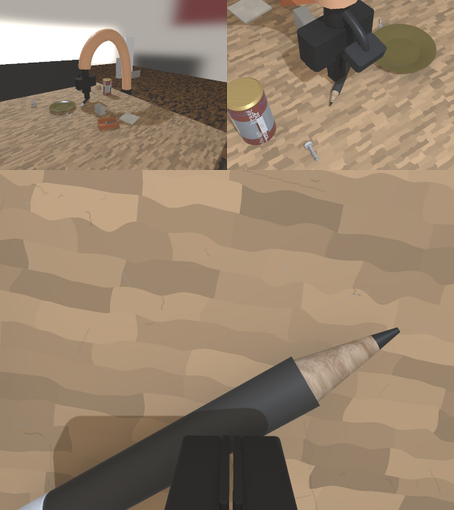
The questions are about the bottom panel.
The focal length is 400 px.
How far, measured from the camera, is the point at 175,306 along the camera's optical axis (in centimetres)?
13.1

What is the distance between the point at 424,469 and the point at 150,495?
9.9 cm

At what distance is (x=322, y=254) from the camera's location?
5.01 inches

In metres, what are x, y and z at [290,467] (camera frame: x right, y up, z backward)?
(0.023, -0.046, -0.146)

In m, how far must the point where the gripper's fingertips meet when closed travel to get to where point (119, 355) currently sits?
0.053

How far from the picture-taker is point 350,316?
0.132 metres

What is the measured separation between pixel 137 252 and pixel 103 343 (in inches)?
1.27

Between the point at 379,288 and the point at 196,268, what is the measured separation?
0.195 ft

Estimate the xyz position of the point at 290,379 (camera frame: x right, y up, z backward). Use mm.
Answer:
(19, -12, -121)

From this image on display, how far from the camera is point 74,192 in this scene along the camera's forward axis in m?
0.121

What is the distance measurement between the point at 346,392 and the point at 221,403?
45 millimetres

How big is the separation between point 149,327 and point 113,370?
0.064 ft

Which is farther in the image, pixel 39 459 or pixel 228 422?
pixel 39 459

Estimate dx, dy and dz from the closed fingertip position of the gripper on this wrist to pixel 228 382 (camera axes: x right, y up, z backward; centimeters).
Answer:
(-0.1, 2.5, -1.7)

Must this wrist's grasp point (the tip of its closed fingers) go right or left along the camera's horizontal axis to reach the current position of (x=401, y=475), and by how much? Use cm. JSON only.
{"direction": "right", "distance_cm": 6.3}

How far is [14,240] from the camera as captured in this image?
0.124 metres

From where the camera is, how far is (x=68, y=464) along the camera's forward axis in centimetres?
14.4

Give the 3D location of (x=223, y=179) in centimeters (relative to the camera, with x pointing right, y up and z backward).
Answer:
(-0.1, 4.9, -12.1)

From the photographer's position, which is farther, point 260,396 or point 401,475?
point 401,475

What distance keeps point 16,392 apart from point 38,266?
1.75 inches

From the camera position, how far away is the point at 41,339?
13.2cm

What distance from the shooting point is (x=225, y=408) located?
0.124 meters

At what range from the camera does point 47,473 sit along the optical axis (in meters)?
0.145

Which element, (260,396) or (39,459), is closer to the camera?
(260,396)
